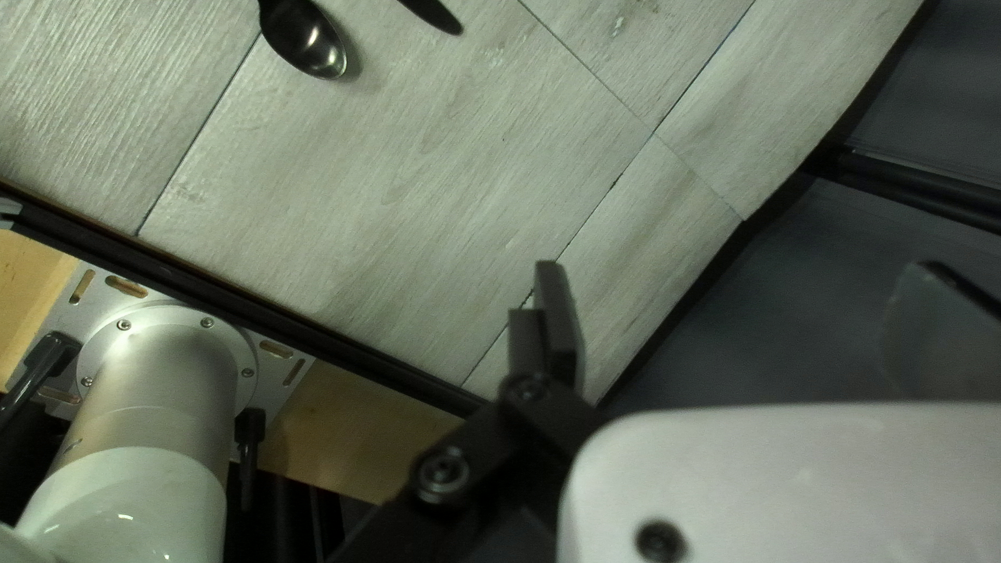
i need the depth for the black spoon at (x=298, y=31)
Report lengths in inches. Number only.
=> 14.8
